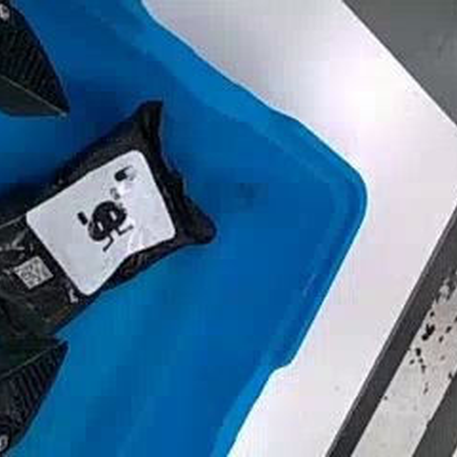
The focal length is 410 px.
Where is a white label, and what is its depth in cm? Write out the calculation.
Pixel: (103, 221)
Edges: (55, 256), (157, 185)
Apparent span = sqrt((157 - 55)**2 + (256 - 185)**2) = 124 px
Actual span ~ 6.3 cm
Distance from the camera = focal length * actual span / apparent span = 410 * 6.3 / 124 = 20.8 cm
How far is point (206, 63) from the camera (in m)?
0.189
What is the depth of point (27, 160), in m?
0.223
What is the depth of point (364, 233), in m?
0.348
